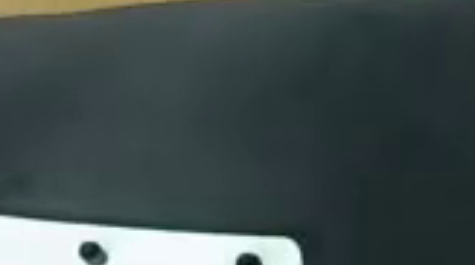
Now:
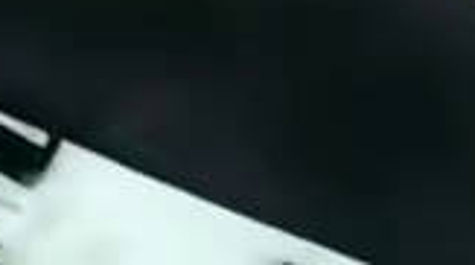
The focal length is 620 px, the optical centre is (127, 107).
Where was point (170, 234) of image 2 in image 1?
[11, 249]
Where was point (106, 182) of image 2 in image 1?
out of view
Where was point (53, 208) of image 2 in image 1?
out of view
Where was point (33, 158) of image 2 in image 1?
out of view
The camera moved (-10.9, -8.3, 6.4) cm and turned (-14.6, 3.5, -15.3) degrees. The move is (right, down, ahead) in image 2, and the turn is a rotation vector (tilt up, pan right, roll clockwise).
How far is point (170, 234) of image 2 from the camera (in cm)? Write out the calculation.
In image 1: (11, 249)
Lens distortion: small
With the camera's turn undone = (11, 249) rotated by (14.6, -3.5, 15.3) degrees = (-38, 51)
Disparity in x = -38 − 170 = -208 px
Pixels from centre = -38 − 127 = -165 px
Depth = (focal length × move right − pixels from centre × move ahead) / disparity = (620 × (-10.9) − (-165) × 6.4) / (-208) = (-6758 − (-1056)) / (-208) = -5702 / (-208) = 27.4 cm
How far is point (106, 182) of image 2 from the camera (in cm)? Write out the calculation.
In image 1: out of view, so can't triangulate
Depth ≈ 28.2 cm
